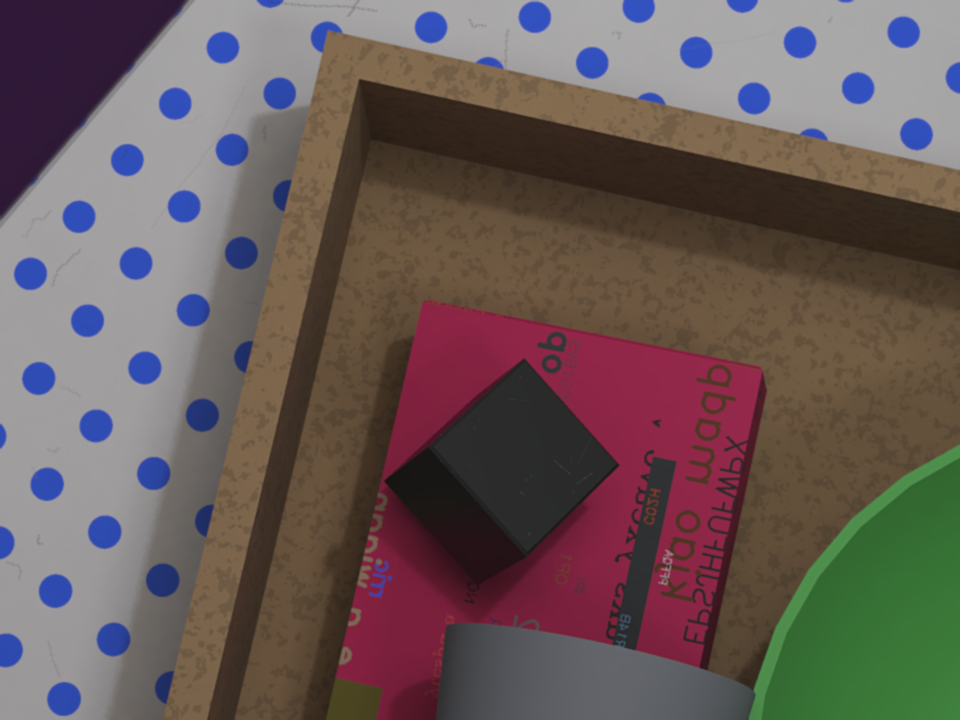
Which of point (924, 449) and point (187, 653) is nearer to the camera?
point (187, 653)

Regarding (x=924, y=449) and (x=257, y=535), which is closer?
(x=257, y=535)

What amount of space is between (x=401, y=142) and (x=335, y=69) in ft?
0.224

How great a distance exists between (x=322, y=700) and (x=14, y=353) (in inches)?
5.11

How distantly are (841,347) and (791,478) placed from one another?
39mm

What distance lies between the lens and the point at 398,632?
62.0 centimetres

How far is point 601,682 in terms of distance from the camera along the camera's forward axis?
0.537 metres

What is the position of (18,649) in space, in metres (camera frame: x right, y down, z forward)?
(-0.127, 0.080, 0.662)

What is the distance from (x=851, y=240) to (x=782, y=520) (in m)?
0.080

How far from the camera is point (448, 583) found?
62.0cm

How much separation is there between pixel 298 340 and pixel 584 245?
0.107 m

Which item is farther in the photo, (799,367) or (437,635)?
(799,367)

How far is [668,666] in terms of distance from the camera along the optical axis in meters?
0.539

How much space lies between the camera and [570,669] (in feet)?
1.764

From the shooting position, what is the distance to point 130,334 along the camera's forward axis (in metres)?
0.673

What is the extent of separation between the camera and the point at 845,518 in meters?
0.664

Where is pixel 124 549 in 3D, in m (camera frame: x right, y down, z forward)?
(-0.099, 0.053, 0.665)

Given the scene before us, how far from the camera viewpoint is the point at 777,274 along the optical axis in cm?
67.2

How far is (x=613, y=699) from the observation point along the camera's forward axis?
536 mm

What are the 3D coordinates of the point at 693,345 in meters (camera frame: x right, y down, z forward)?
(0.060, -0.004, 0.670)

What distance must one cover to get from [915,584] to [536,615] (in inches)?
3.87
